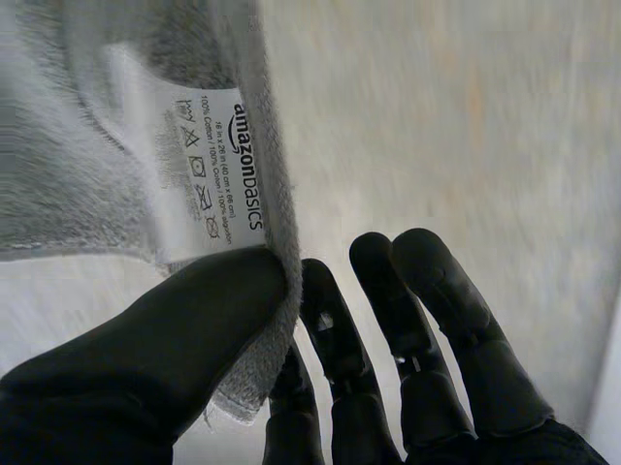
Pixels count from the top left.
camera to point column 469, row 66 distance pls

about 18.7 inches

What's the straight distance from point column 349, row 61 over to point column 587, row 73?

about 11.9 inches

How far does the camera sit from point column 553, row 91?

about 19.3 inches

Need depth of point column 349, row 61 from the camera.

about 18.4 inches

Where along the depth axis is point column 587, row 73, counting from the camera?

about 18.8 inches

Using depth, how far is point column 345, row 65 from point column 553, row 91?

about 10.8 inches

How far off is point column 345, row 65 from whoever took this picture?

about 18.4 inches

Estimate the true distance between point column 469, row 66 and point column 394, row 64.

about 3.7 inches

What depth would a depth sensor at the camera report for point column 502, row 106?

about 19.7 inches

